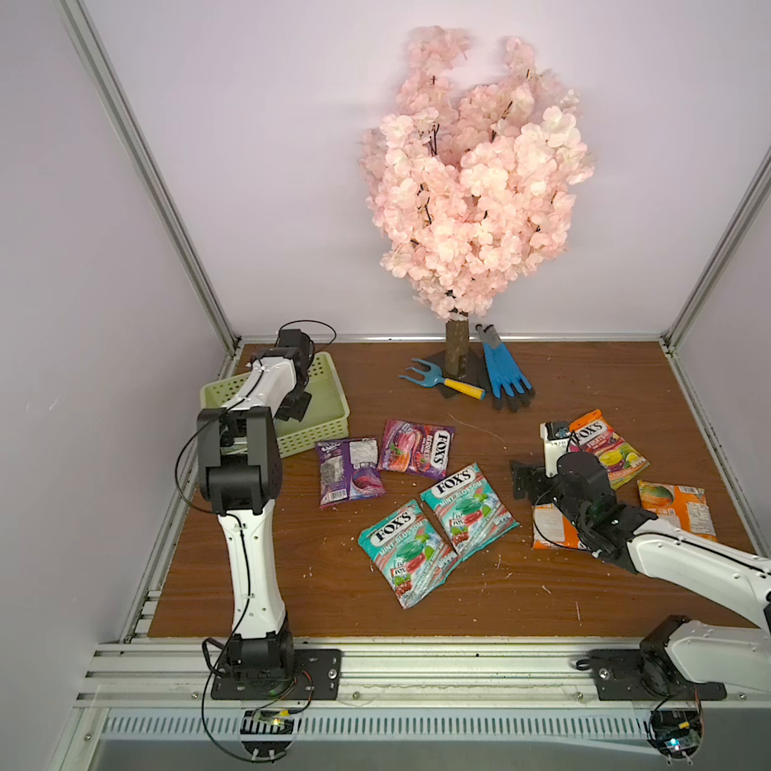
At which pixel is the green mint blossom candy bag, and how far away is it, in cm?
(469, 513), 90.8 cm
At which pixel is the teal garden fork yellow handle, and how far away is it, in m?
(430, 380), 1.141 m
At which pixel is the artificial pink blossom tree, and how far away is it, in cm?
(475, 172), 66.2 cm
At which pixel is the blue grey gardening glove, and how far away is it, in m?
(505, 381), 1.117 m
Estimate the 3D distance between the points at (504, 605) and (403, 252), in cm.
63.6
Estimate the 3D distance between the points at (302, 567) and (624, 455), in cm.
69.1
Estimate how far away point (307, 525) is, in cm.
92.0
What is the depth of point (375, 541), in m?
0.873
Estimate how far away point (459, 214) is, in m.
0.677
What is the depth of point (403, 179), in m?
0.630
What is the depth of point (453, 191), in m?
0.644
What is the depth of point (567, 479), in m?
0.668
